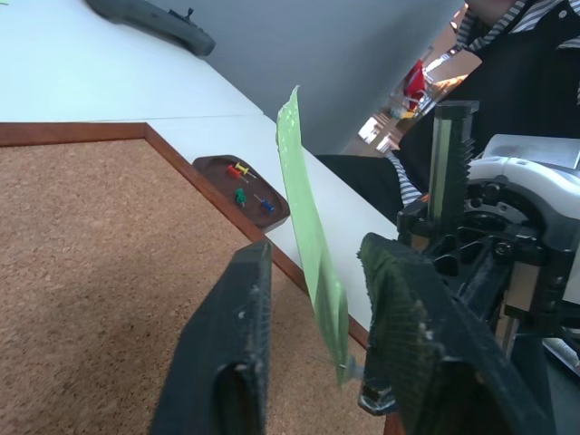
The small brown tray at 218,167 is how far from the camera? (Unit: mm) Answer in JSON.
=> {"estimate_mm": 334}
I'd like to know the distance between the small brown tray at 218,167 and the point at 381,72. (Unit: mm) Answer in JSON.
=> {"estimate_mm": 754}
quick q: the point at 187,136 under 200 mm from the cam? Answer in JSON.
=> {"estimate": false}
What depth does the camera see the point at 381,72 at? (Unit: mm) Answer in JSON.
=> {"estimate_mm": 930}
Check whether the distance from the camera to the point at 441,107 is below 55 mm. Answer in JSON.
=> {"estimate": false}
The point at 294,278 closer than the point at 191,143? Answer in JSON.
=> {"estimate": true}
